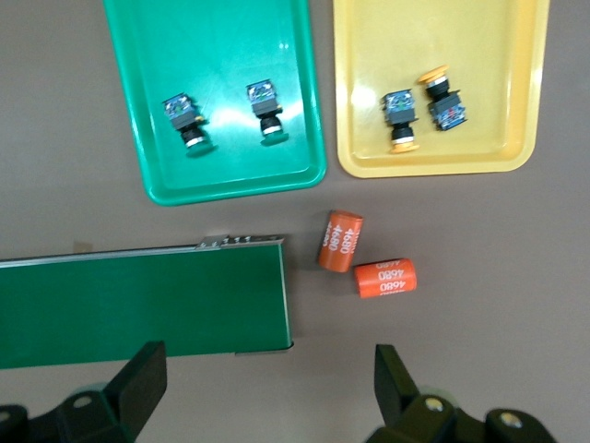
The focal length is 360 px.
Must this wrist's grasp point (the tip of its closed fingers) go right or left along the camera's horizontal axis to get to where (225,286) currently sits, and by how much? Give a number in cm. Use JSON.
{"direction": "left", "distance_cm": 8.5}

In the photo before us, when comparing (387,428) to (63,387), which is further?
(63,387)

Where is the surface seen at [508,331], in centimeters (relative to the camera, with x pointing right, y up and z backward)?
(33.6, -17.3, -56.2)

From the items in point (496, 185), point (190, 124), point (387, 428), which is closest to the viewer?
point (387, 428)

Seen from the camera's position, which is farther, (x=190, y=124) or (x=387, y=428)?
(x=190, y=124)

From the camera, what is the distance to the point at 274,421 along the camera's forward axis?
59.7 centimetres

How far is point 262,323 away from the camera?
48.6cm

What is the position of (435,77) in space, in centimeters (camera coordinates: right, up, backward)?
(17.9, 18.9, -45.9)

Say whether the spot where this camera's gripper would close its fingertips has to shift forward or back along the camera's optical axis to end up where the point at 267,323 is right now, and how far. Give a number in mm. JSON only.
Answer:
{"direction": "forward", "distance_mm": 322}

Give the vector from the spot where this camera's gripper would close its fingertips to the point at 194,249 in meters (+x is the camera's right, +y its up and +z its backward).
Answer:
(-0.124, 0.025, -0.304)

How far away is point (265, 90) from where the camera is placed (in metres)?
0.462

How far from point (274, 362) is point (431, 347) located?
25.4 cm

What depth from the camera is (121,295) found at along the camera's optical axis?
1.555 feet

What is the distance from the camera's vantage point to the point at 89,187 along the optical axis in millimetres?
515

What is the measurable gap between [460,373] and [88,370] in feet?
1.996

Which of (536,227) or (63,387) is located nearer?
(536,227)

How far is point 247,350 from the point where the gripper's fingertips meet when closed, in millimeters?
354

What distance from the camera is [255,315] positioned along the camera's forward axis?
19.03 inches

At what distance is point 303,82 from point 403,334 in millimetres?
409

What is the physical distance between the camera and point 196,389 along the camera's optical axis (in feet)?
1.917

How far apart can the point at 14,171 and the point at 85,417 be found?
555 millimetres

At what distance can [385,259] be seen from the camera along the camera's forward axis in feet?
1.773

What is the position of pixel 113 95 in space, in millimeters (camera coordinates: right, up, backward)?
(-254, 176, -489)

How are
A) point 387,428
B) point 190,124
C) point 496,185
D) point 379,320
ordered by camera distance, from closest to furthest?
point 387,428 < point 190,124 < point 496,185 < point 379,320

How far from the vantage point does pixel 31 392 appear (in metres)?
0.585

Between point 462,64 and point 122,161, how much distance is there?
492 mm

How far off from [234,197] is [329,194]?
0.446ft
